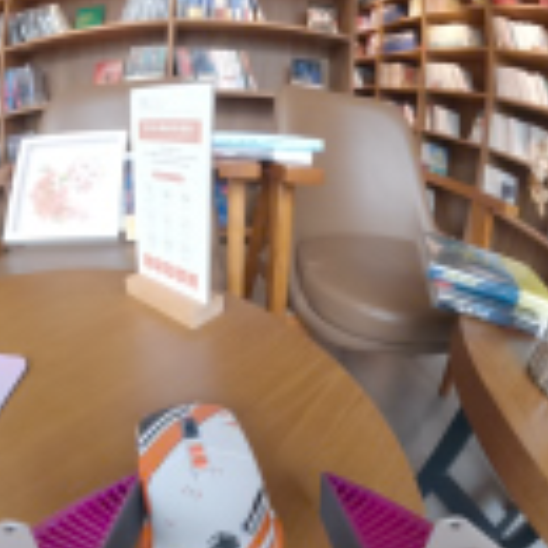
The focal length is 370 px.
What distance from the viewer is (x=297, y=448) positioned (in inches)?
8.57

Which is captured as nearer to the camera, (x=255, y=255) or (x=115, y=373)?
(x=115, y=373)

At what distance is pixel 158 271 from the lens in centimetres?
35.8

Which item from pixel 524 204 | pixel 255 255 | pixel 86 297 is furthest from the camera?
pixel 524 204

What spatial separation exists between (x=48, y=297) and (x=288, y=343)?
26.4cm

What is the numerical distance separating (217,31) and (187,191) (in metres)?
1.784

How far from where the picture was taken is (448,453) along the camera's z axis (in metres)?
0.604

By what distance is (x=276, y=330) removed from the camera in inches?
13.22

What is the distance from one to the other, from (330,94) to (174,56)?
3.089 ft

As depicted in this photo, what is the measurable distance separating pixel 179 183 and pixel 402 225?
33.72 inches

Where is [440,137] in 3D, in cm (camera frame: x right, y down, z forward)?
(128.0, -109.6, 248.2)

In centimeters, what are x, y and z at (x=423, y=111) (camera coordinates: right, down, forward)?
(119.0, -132.4, 253.4)

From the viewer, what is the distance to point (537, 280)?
472 mm

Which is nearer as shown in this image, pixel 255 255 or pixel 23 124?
pixel 255 255

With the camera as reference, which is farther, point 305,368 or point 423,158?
point 423,158

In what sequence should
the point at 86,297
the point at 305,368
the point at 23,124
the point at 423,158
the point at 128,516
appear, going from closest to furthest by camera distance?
the point at 128,516
the point at 305,368
the point at 86,297
the point at 23,124
the point at 423,158

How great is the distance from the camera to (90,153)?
2.588 feet

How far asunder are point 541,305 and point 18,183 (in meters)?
1.062

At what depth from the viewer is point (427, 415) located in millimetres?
1021

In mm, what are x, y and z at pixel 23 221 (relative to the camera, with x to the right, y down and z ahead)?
(-578, -152, 719)

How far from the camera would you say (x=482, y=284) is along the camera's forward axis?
422mm

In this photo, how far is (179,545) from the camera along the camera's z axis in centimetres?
11.3

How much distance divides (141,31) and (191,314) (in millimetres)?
1786
